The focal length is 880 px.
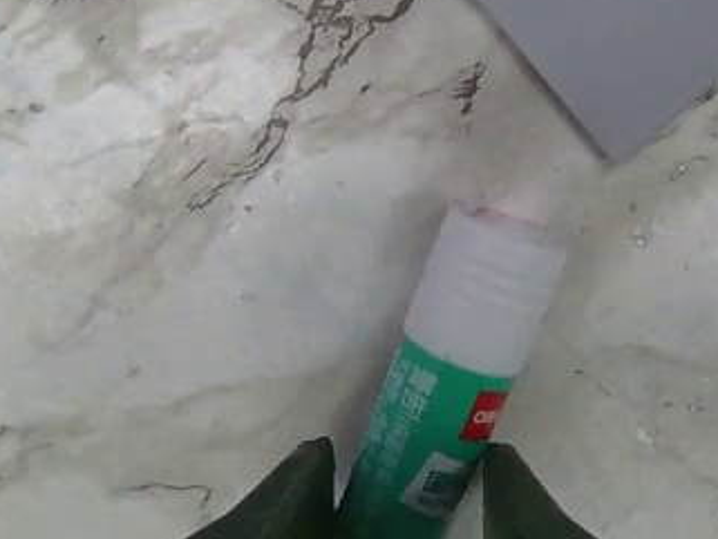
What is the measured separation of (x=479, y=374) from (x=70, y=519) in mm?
84

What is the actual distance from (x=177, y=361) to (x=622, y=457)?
8.0 cm

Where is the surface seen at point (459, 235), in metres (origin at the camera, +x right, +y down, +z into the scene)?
(0.015, -0.005, 0.129)

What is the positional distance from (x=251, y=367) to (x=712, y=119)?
87 millimetres

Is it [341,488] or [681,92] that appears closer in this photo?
[681,92]

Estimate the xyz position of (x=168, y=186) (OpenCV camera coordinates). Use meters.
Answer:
(-0.030, -0.013, 0.147)

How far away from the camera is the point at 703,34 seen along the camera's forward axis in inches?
5.20

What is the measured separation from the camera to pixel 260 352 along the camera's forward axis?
153mm

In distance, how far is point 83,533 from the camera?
163 mm

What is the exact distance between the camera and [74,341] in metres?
0.15

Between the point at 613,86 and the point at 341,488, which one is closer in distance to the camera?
the point at 613,86

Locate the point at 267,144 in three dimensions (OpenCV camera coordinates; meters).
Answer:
(-0.014, -0.020, 0.144)

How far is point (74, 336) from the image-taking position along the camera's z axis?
15.4 centimetres

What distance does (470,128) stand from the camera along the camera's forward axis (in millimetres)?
141

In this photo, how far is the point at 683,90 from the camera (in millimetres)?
134

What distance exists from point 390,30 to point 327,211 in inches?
1.18

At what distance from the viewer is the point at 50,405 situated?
0.16 m

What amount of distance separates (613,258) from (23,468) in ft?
0.36

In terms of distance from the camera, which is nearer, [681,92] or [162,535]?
[681,92]

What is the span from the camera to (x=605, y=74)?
0.14m

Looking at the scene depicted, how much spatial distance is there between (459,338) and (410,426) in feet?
0.05
